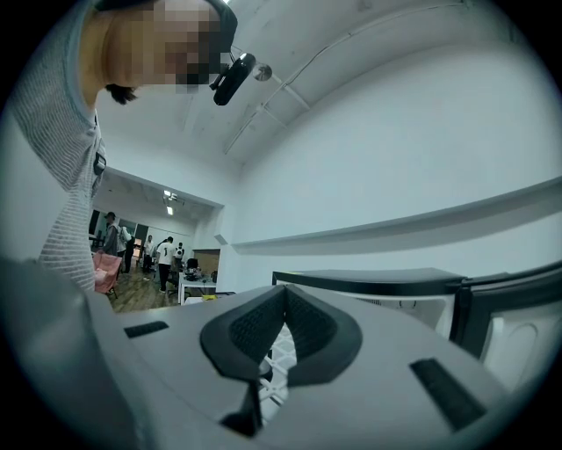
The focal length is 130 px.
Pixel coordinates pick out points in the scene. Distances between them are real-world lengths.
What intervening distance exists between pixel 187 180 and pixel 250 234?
1.412 metres

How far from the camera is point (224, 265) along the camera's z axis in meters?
2.000

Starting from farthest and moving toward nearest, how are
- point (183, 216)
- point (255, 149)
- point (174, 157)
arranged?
point (183, 216) → point (255, 149) → point (174, 157)

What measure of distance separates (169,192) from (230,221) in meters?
1.157

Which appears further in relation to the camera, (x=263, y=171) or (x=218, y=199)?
(x=218, y=199)

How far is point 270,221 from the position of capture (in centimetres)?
138.0

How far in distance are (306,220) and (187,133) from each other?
104.02 inches

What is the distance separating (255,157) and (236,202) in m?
0.885

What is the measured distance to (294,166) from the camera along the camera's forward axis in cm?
130.0

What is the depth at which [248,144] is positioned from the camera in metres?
2.135

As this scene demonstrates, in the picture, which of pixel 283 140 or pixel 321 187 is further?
pixel 283 140

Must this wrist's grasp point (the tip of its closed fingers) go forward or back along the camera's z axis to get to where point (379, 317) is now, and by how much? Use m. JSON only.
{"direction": "back", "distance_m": 0.059}

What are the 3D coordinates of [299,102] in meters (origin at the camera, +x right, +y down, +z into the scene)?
(0.202, -1.457, 1.288)

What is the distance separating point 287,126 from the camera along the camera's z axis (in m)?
1.658

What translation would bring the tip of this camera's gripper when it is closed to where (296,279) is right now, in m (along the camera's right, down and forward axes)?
(0.039, 0.090, 0.200)

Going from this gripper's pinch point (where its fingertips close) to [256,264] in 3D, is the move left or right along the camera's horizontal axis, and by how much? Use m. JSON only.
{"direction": "left", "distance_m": 0.322}

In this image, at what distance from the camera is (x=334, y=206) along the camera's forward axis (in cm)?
86.0

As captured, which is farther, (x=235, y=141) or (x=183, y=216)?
(x=183, y=216)

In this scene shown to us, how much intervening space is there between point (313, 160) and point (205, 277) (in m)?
2.901

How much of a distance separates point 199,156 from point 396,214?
9.074 feet

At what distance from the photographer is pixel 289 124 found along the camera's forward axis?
1635 mm

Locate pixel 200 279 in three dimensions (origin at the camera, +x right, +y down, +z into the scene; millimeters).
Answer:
(-1662, 1160, 2279)

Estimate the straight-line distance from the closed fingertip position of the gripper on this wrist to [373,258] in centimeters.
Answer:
80.3

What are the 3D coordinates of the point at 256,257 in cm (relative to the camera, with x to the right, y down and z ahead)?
(-33.2, 45.8, 160.2)

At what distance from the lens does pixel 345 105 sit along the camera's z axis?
944mm

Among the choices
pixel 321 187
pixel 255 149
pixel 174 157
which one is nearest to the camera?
pixel 321 187

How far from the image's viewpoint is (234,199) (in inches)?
92.48
